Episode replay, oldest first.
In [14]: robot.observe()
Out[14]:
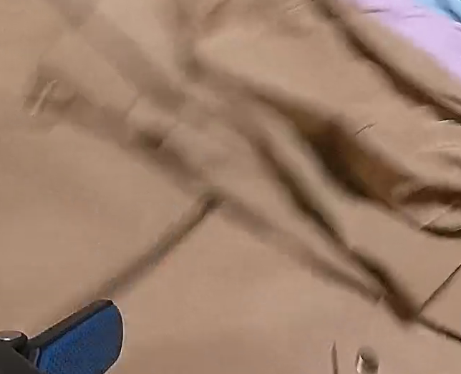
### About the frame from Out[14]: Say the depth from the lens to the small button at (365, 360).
254 mm

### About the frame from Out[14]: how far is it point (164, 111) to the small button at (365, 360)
187 mm

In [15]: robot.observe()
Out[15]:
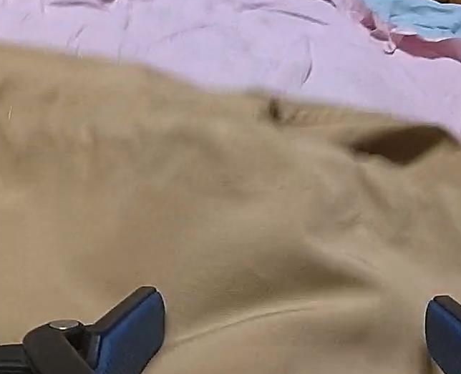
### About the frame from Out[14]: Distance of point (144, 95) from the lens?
329 mm

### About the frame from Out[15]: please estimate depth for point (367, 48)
479 mm

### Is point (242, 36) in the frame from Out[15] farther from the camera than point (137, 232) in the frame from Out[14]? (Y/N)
Y

